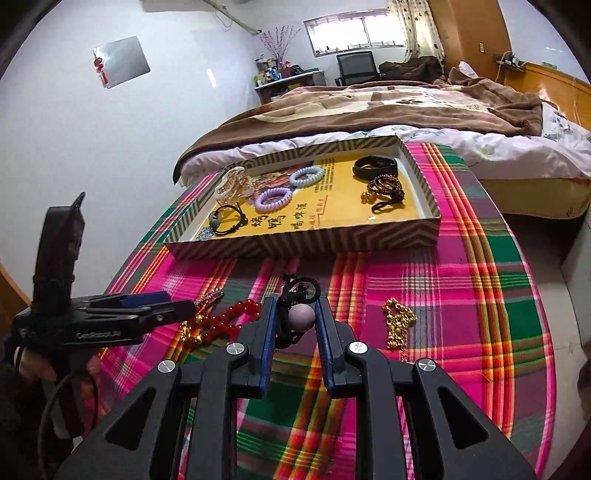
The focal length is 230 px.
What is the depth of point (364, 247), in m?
0.20
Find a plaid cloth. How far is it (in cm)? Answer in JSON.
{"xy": [462, 296], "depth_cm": 14.3}
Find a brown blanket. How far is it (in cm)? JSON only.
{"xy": [388, 107], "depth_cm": 75.3}
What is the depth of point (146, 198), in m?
1.26
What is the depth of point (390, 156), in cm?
33.2
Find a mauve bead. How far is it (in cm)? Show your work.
Pixel: (302, 316)
Endpoints: (301, 303), (301, 333)
Size in the image = 333 - 303 = 30 px
True size ≈ 1.5 cm
Depth = focal length · true size / size in the image = 230 · 1.5 / 30 = 11.5 cm
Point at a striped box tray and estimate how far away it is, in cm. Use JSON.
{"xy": [306, 239], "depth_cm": 20.9}
